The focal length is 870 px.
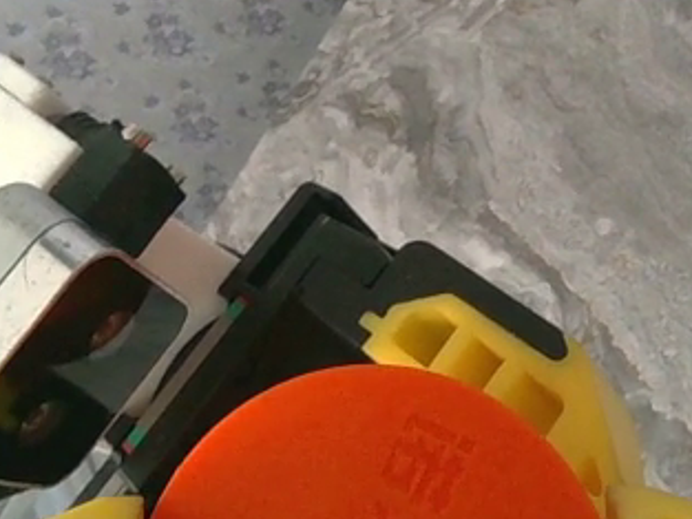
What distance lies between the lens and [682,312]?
420 millimetres

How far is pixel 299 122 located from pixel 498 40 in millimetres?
204

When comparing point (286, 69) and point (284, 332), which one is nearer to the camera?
point (284, 332)

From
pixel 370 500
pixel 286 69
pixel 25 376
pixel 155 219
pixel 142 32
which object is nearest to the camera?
pixel 370 500

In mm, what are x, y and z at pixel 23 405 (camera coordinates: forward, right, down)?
(138, -51, 23)

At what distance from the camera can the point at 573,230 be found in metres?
0.48

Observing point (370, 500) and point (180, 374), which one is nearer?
point (370, 500)

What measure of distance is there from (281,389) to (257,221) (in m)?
0.64

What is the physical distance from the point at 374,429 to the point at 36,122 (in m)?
0.10

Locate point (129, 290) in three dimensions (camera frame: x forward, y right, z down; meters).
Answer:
(0.144, -0.036, 0.005)

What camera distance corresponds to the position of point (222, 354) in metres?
0.19

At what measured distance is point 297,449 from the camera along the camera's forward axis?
0.08 metres

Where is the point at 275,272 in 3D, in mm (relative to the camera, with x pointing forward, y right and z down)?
(195, -16, 3)

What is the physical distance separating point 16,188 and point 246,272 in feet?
0.22

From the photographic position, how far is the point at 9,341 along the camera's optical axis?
128mm

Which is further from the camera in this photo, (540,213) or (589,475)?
(540,213)

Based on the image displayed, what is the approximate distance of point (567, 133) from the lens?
50.8cm

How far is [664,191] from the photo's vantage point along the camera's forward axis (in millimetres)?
448

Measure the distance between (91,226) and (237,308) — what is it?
53 millimetres

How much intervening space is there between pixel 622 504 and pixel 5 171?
4.51 inches

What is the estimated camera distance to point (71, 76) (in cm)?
72.0

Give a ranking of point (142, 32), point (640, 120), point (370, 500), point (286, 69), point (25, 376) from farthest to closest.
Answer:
point (286, 69) → point (142, 32) → point (640, 120) → point (25, 376) → point (370, 500)

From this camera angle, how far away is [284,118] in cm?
73.9
